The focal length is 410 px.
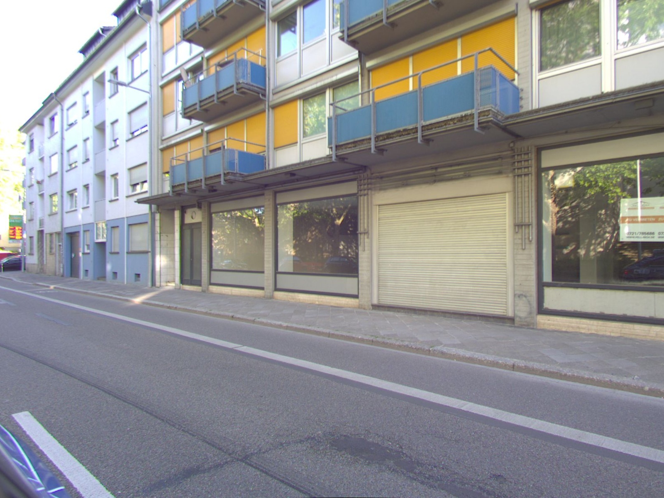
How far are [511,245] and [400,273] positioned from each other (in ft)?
8.95

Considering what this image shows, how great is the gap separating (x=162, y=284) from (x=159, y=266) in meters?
0.81

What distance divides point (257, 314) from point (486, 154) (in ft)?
21.4

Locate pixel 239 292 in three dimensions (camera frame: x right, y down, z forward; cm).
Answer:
(-321, 147, 1458)

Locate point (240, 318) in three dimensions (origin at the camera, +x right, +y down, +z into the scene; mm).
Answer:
(-2248, 1670, 10301)

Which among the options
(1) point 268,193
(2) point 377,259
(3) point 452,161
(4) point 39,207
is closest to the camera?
(3) point 452,161

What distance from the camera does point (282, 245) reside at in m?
13.4

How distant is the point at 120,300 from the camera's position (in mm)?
15882

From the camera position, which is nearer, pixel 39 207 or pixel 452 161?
pixel 452 161

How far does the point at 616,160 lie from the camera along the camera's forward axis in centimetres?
679

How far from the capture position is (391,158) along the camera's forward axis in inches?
378

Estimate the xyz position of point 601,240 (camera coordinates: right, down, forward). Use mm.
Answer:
(7728, -235, 11536)

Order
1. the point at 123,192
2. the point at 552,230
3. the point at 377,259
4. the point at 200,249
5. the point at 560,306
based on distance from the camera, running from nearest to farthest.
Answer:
the point at 560,306 → the point at 552,230 → the point at 377,259 → the point at 200,249 → the point at 123,192

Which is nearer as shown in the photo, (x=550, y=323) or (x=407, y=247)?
(x=550, y=323)

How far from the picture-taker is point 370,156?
9.44 meters

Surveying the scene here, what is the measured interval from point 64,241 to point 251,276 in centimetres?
2221

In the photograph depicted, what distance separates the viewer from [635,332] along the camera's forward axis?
21.6 ft

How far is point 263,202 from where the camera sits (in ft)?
44.9

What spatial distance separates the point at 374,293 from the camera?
34.0 ft

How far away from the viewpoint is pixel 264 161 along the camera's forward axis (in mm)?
13355

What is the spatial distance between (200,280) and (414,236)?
10.1m

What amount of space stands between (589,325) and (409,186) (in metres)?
4.62

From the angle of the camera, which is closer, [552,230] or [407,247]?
[552,230]
